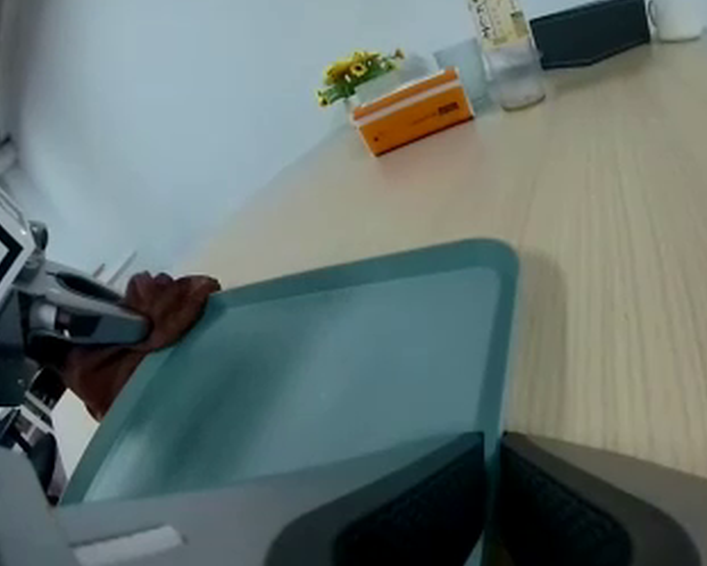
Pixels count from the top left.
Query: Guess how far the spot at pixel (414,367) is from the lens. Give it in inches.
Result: 6.1 in.
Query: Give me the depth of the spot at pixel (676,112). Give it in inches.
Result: 7.4 in.
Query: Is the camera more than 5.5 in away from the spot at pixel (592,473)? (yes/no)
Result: No.
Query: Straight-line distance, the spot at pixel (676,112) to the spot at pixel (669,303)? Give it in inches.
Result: 9.3 in.
